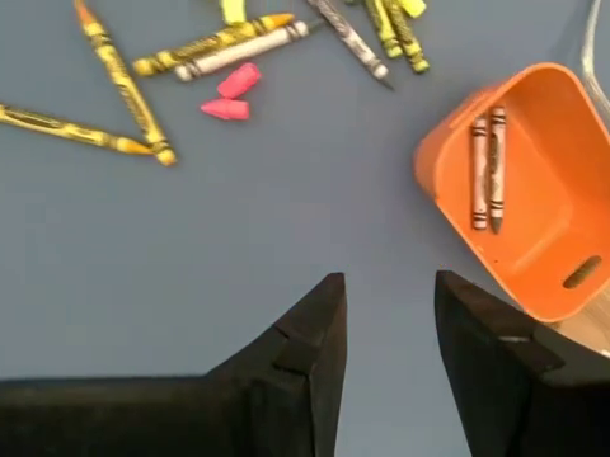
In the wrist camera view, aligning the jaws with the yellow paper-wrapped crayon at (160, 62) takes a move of 0.115 meters to the left and 0.062 meters up.
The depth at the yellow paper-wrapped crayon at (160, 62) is 0.225 meters.
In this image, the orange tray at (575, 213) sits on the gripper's right.
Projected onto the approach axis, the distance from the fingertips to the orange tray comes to 0.205 meters.
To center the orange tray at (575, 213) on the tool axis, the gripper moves 0.161 meters to the right and 0.045 meters down.
